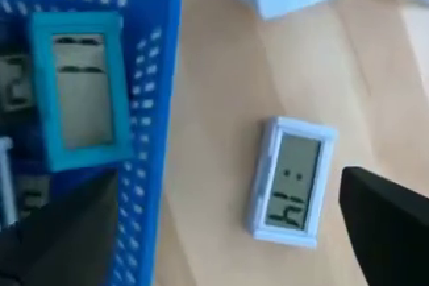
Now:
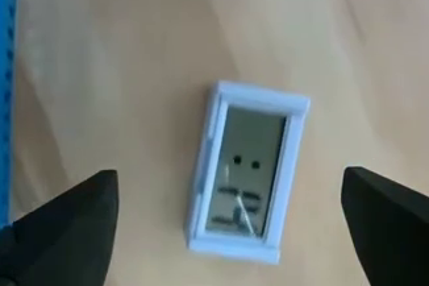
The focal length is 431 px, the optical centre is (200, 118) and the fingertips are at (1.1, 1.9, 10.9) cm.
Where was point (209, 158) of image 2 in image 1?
[268, 171]
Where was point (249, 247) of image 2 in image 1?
[295, 236]
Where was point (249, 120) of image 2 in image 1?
[296, 144]
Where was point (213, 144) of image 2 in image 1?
[272, 160]
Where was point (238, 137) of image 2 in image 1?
[288, 156]
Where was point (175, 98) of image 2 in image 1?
[241, 127]
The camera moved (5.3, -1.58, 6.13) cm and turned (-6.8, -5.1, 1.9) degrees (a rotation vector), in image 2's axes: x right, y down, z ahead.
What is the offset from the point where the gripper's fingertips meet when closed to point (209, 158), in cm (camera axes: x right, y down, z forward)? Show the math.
In image 1: (268, 171)
Lens distortion: small
Without the rotation = (268, 171) rotated by (6.8, 5.1, -1.9) degrees = (308, 117)
Disparity in x = 308 - 209 = 99 px
Pixels from centre = 308 - 200 = 108 px
Depth = (focal length × move right - pixels from centre × move ahead) / disparity = (431 × 5.3 - 108 × 6.13) / 99 = (2284.3 - 662.04) / 99 = 1622.26 / 99 = 16.4 cm
Right of the camera = (x - centre x) × depth / focal length = (209 - 200) × 16.4 / 431 = 0.3 cm
Down from the camera = (y - centre y) × depth / focal length = (158 - 118) × 16.4 / 431 = 1.5 cm
From the fingertips = (right, down, depth) - fingertips = (0.3, 1.5, 16.4) - (1.1, 1.9, 10.9) = (-0.8, -0.4, 5.5) cm
Would the fingertips close on that exact spot? no
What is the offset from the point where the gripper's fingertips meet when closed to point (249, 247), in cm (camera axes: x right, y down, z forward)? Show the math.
In image 1: (295, 236)
Lens distortion: small
Without the rotation = (295, 236) rotated by (6.8, 5.1, -1.9) degrees = (336, 181)
Disparity in x = 336 - 249 = 87 px
Pixels from centre = 336 - 200 = 136 px
Depth = (focal length × move right - pixels from centre × move ahead) / disparity = (431 × 5.3 - 136 × 6.13) / 87 = (2284.3 - 833.68) / 87 = 1450.62 / 87 = 16.7 cm
Right of the camera = (x - centre x) × depth / focal length = (249 - 200) × 16.7 / 431 = 1.9 cm
Down from the camera = (y - centre y) × depth / focal length = (247 - 118) × 16.7 / 431 = 5.0 cm
From the fingertips = (right, down, depth) - fingertips = (1.9, 5.0, 16.7) - (1.1, 1.9, 10.9) = (0.8, 3.1, 5.8) cm
Would the fingertips close on that exact spot? no
